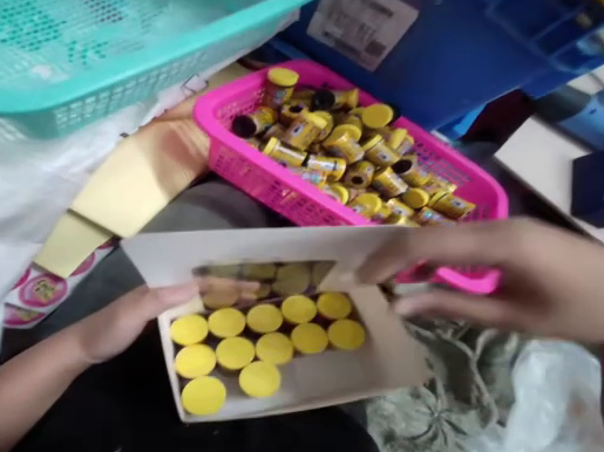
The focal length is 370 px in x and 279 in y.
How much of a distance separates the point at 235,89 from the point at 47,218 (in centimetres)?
23.3

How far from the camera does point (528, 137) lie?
64.6 centimetres

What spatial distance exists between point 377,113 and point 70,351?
412mm

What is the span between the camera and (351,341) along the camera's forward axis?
0.323 meters

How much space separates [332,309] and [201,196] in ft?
0.648

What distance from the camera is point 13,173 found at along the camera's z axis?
0.239 meters

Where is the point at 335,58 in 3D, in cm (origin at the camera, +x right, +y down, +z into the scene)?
(4.1, -29.1, 48.5)

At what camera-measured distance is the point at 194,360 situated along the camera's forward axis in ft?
0.951

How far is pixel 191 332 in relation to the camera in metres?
0.305

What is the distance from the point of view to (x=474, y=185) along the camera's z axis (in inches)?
19.76

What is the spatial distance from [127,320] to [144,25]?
1.156 feet

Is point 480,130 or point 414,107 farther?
point 480,130

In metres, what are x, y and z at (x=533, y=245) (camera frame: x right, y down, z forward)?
(0.092, 0.010, 0.161)

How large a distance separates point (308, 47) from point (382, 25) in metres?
0.106

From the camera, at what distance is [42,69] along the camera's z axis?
27.9 cm

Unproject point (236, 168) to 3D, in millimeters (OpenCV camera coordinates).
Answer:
(-69, -80, 377)

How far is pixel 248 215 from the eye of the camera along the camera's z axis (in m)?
0.378

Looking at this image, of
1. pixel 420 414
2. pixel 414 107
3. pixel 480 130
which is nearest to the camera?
pixel 414 107

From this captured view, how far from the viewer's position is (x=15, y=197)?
0.798 feet

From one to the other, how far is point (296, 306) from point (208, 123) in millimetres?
223

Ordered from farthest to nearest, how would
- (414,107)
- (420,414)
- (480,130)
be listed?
(480,130) → (420,414) → (414,107)
